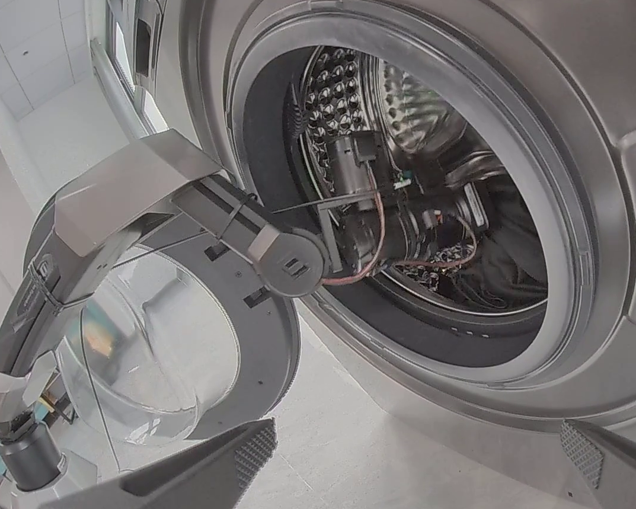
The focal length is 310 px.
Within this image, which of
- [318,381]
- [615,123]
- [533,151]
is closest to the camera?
[615,123]

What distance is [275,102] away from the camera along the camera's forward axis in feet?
0.845

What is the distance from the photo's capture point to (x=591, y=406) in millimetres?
138

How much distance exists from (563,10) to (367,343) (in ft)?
1.307

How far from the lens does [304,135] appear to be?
0.329m

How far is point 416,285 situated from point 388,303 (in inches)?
1.85

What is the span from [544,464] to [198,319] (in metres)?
0.456

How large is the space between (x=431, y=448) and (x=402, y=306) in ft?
1.128

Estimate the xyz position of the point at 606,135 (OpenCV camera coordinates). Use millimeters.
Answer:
(92, -42, 69)

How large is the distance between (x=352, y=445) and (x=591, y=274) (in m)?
0.656

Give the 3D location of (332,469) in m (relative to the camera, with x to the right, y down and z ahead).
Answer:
(0.007, 0.460, 0.584)

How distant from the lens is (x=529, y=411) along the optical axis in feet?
0.661

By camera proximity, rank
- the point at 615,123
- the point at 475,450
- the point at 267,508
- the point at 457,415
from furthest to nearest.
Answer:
the point at 267,508, the point at 475,450, the point at 457,415, the point at 615,123

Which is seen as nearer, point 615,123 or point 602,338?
point 615,123

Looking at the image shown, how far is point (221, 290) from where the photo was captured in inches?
15.59

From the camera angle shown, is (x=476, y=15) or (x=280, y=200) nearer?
(x=476, y=15)

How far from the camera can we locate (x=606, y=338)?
10.6cm

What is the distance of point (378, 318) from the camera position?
35.0 cm

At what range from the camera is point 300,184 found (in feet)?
1.200

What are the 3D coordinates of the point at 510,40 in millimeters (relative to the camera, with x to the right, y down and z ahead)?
(59, -75, 78)

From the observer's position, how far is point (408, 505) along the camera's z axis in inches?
16.71

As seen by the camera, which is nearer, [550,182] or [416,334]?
[550,182]

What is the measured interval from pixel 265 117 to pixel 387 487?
61.4 centimetres
